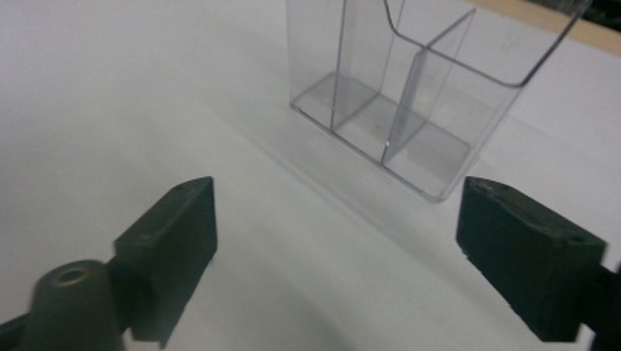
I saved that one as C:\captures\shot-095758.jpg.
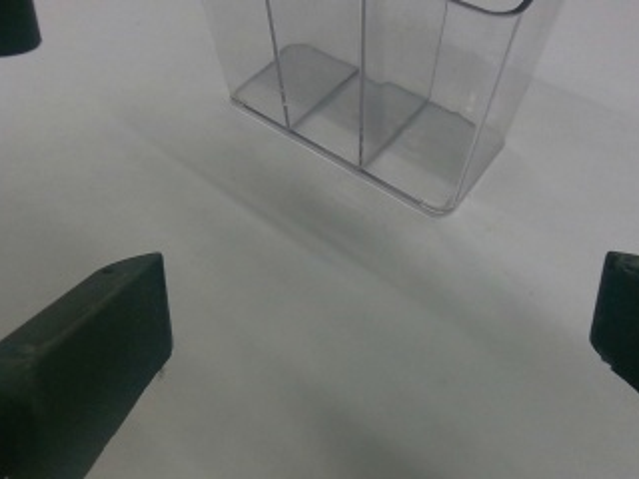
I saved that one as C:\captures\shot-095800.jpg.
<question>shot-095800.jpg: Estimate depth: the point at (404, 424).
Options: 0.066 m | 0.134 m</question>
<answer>0.134 m</answer>
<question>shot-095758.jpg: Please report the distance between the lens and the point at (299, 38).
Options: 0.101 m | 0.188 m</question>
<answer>0.188 m</answer>
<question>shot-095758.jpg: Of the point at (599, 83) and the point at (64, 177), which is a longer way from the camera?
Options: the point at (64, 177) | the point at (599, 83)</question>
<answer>the point at (599, 83)</answer>
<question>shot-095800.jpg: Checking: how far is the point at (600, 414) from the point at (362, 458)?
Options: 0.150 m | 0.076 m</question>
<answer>0.076 m</answer>
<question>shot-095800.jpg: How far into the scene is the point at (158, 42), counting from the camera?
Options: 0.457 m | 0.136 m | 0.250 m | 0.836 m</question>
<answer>0.250 m</answer>
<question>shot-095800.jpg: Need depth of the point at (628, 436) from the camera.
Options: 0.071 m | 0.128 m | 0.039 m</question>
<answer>0.128 m</answer>
